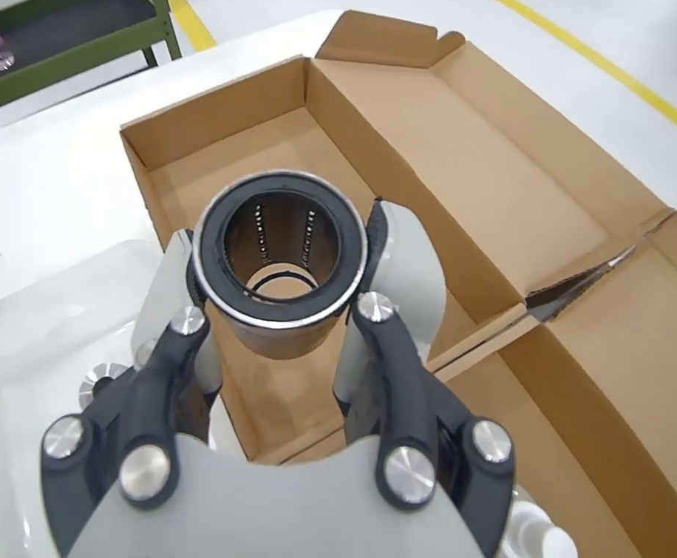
How far do you reckon the green shelf cart near <59, 55> is from point <589, 452>? approximately 1025mm
For this image, is the camera closer to point <669, 91> or not, when compared with the green shelf cart near <59, 55>? Reply YES or NO. NO
Determine the distance from point <75, 270> to point <669, 91>. approximately 2049mm
Can you estimate how far point <632, 38> is from point <541, 175>? approximately 1824mm
